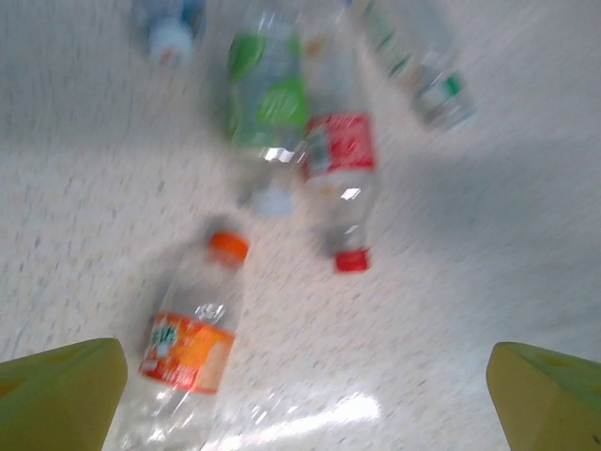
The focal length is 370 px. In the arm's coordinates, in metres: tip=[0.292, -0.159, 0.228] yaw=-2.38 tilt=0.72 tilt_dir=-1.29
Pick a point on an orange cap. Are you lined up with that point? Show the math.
Orange cap: pixel (226, 241)
Going straight down, the gripper lands at: (213, 309)
Offset right in the picture: about 0.011 m
Offset up in the picture: about 0.048 m
Picture right, in the arm's axes = (cos(yaw), sin(yaw)) = (cos(-2.38), sin(-2.38)) = (-0.724, -0.690)
Picture up, in the arm's axes = (-sin(yaw), cos(yaw)) = (0.690, -0.724)
Move = offset right * picture right + offset up * picture up = 0.011 * (-0.724, -0.690) + 0.048 * (0.690, -0.724) = (0.025, -0.042) m
Target = tip + move = (0.292, -0.159) + (0.025, -0.042) = (0.317, -0.201) m
Distance to move = sqrt(0.025^2 + (-0.042)^2) = 0.049 m
Lined up (within 0.02 m)? 0.049 >= 0.02, so no
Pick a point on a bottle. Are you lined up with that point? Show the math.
Bottle: pixel (167, 403)
Going straight down, the gripper lands at: (213, 309)
Offset right in the picture: about -0.027 m
Offset up in the picture: about -0.056 m
Picture right, in the arm's axes = (cos(yaw), sin(yaw)) = (cos(-2.38), sin(-2.38)) = (-0.724, -0.690)
Picture up, in the arm's axes = (-sin(yaw), cos(yaw)) = (0.690, -0.724)
Move = offset right * picture right + offset up * picture up = -0.027 * (-0.724, -0.690) + (-0.056) * (0.690, -0.724) = (-0.019, 0.059) m
Target = tip + move = (0.292, -0.159) + (-0.019, 0.059) = (0.273, -0.100) m
Distance to move = sqrt((-0.019)^2 + 0.059^2) = 0.062 m
Lined up (within 0.02 m)? 0.062 >= 0.02, so no
